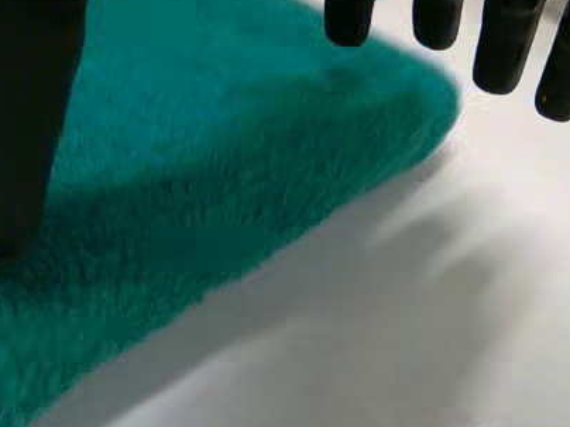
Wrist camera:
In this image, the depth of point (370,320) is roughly 170 mm.
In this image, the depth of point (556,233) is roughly 236 mm.
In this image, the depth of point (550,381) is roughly 167 mm.
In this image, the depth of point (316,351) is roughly 156 mm.
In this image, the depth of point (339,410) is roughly 142 mm.
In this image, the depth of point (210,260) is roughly 169 mm.
